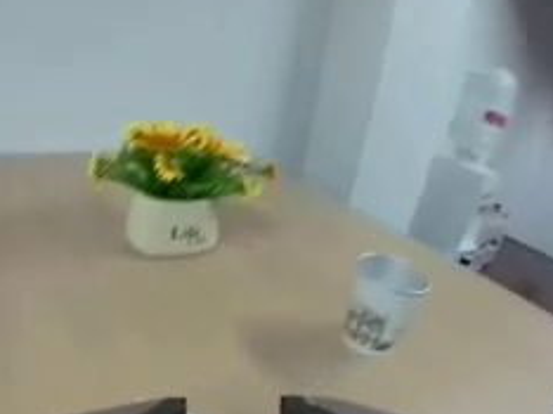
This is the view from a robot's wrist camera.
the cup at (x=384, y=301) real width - 6.6cm
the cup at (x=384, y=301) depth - 31.0cm
